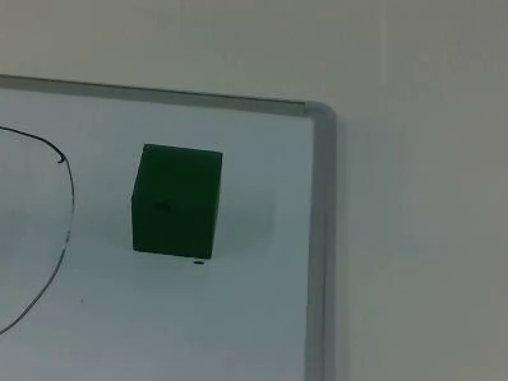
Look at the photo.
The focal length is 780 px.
Question: How broad is the green cube in cm? Reply in plain English.
Answer: The green cube has a width of 5.0 cm.

